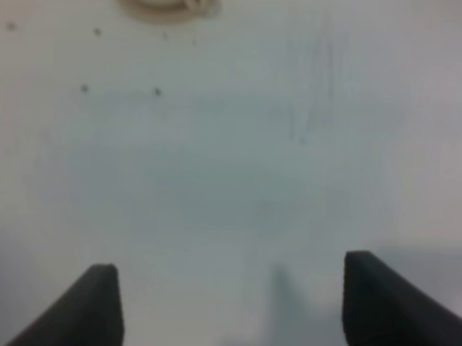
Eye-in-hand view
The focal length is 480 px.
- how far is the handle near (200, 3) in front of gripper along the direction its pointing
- 0.403 metres
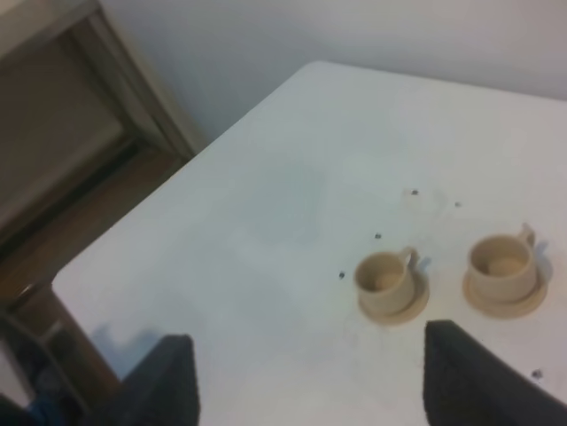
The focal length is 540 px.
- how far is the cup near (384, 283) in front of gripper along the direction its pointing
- 0.381 metres
